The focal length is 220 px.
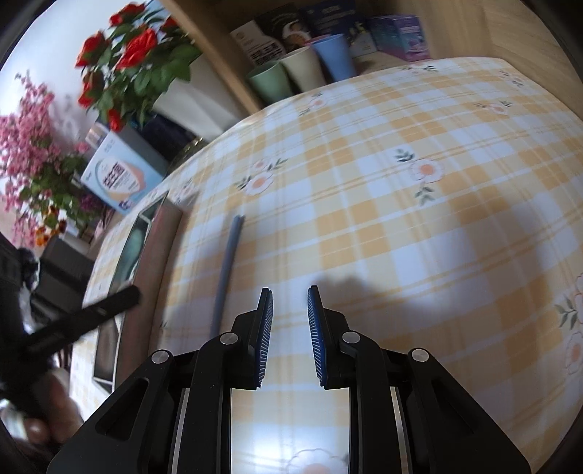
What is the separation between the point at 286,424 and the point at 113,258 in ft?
1.73

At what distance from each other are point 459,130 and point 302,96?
10.54 inches

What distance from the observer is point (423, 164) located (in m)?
0.16

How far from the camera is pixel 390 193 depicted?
159 mm

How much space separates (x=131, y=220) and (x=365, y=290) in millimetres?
580

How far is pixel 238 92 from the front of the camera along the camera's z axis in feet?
1.06

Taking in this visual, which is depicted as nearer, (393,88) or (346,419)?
(346,419)

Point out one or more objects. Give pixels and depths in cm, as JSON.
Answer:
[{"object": "yellow-and-white checked cloth", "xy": [418, 226], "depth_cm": 13.4}]

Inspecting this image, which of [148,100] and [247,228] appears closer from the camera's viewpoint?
[247,228]

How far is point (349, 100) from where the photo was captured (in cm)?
26.8

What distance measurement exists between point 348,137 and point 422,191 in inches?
4.43

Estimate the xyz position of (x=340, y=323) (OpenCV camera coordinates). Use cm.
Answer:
(2.2, 3.4, 8.9)

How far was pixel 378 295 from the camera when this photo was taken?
126 mm

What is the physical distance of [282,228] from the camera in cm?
19.4

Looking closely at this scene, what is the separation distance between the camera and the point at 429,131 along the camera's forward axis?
0.560ft

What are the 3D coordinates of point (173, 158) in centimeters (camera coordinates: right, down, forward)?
(-36.5, -26.6, 61.8)

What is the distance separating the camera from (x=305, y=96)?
0.32 meters

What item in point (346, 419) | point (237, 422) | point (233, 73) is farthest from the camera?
point (233, 73)
